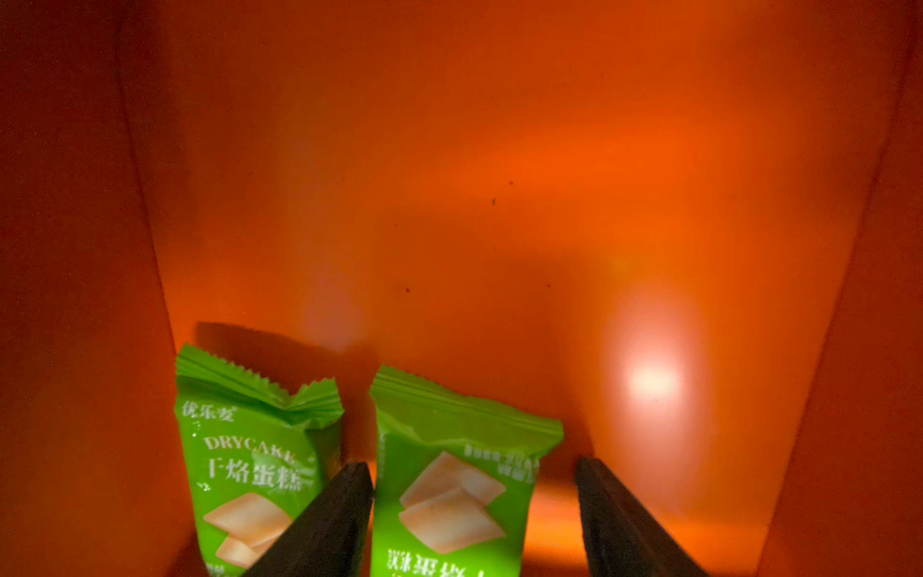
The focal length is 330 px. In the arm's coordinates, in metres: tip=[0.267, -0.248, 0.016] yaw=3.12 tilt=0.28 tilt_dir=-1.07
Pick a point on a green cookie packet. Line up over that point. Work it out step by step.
Green cookie packet: at (463, 447)
Where the gripper would land: (468, 474)
Error right in the image ≈ 0.001 m
Error up in the image ≈ 0.016 m
Image right, in the arm's axes = (cos(yaw), sin(yaw)) = (cos(3.12), sin(3.12)) = (-1.000, 0.022)
Image up, in the arm's axes = (-sin(yaw), cos(yaw)) = (-0.022, -1.000)
Move = error right × image right + error up × image up = 0.001 × (-1.000, 0.022) + 0.016 × (-0.022, -1.000) = (-0.001, -0.016) m
Target = tip + move = (0.267, -0.248) + (-0.001, -0.016) = (0.266, -0.264) m
Distance to move = √((-0.001)² + (-0.016)²) = 0.016 m
Lined up to begin with (within 0.02 m)? 0.016 < 0.02, so yes
